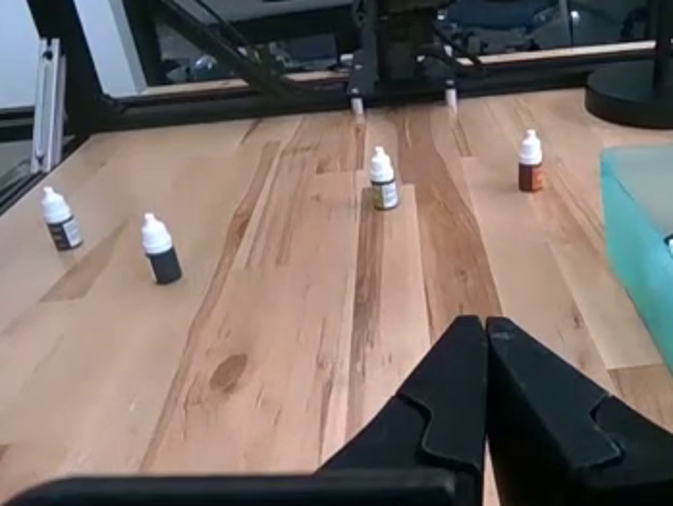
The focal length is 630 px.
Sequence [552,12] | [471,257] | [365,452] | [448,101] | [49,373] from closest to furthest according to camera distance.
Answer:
[365,452], [49,373], [471,257], [448,101], [552,12]

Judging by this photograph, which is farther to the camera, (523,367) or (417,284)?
(417,284)

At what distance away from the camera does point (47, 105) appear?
69.6 cm

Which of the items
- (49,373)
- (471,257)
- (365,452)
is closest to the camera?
(365,452)

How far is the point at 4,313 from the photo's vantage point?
0.448 m

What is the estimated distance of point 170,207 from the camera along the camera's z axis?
56.0 cm

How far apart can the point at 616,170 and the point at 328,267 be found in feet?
0.656

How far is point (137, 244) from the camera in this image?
0.509 metres

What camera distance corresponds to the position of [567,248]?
0.405m

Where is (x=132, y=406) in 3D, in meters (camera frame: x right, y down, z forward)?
(-0.103, 0.079, 0.343)

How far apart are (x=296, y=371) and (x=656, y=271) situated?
19.4cm

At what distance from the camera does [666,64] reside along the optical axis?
0.593m

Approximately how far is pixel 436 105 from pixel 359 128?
10.1 cm

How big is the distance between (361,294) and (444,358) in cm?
31.5

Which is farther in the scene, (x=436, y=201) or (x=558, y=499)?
(x=436, y=201)

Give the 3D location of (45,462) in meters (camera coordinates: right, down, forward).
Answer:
(-0.134, 0.098, 0.318)

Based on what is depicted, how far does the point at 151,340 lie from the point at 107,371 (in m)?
0.030

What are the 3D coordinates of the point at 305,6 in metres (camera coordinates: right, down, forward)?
(-0.049, -0.416, 1.066)

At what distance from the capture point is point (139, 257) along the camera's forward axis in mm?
489

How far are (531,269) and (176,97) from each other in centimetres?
56.3

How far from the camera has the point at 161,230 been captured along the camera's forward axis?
440mm

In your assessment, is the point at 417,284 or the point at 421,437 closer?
the point at 421,437

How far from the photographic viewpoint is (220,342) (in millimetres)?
379
